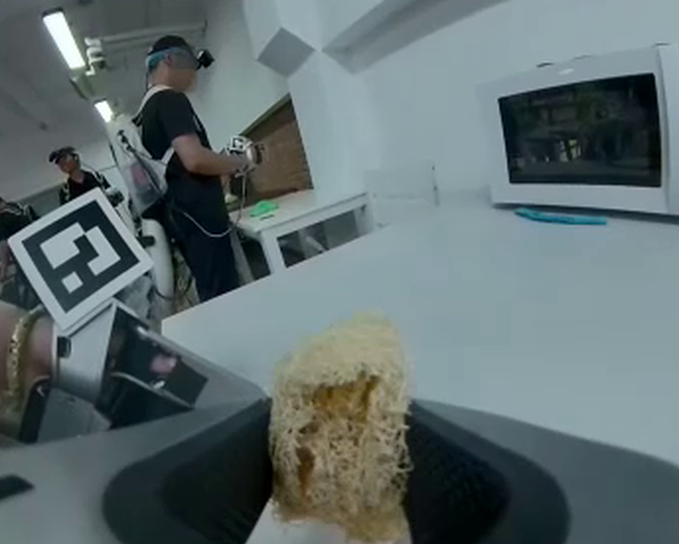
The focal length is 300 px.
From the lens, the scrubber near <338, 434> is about 9.4 cm away.
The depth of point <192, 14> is 236.1 cm.
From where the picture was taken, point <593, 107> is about 32.5 cm away.
